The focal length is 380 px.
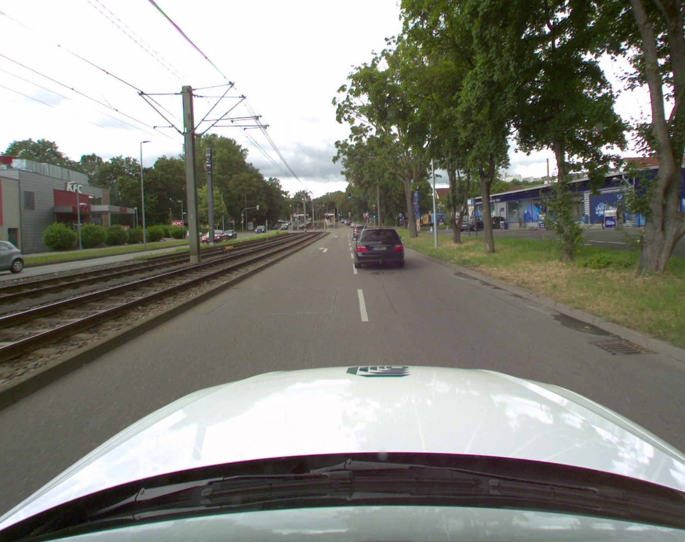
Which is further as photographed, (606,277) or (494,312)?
(606,277)

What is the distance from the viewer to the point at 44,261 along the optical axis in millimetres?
24904

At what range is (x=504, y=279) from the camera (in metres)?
8.90

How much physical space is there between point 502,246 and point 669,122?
26.9ft

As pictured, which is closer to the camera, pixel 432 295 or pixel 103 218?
pixel 432 295

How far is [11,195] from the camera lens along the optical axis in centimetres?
3636

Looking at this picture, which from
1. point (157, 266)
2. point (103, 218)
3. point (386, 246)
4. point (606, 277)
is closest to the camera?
point (606, 277)

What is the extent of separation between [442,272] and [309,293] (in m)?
4.82

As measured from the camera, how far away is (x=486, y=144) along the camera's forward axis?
38.2 ft

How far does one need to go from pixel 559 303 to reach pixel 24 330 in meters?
8.59

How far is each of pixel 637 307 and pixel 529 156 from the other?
1126 centimetres

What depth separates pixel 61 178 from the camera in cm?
4731

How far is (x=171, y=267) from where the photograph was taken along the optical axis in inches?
646

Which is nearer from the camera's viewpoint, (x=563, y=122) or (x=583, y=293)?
(x=583, y=293)

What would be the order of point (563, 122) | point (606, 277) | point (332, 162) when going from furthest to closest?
point (332, 162) > point (563, 122) > point (606, 277)

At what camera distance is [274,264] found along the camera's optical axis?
51.4ft

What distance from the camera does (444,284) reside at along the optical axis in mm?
9424

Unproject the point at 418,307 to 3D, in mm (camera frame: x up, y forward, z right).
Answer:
(-651, 7078, 1440)

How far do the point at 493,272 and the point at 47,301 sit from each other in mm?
10303

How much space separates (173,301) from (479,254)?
977 cm

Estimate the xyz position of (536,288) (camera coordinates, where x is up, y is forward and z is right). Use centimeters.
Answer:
(-35, 740, 391)

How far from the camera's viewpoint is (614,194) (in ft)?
21.0

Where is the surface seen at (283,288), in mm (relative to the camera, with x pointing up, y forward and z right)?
(-393, 9560, -1393)
